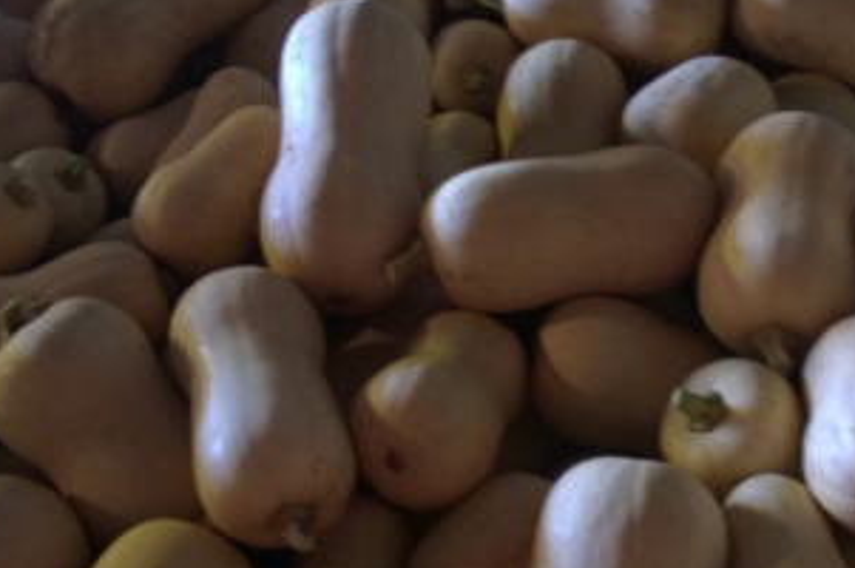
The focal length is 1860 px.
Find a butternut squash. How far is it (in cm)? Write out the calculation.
Pixel: (347, 154)
Opposite edges: (333, 310), (362, 1)
Size in pixels = √((362 - 333)² + (310 - 1)²) = 310 px
True size ≈ 23.0 cm
Distance from the camera = focal length × true size / size in pixels = 1860 × 23.0 / 310 = 138.0 cm
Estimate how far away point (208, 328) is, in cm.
133.6
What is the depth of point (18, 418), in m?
1.295
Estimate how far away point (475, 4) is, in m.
1.666
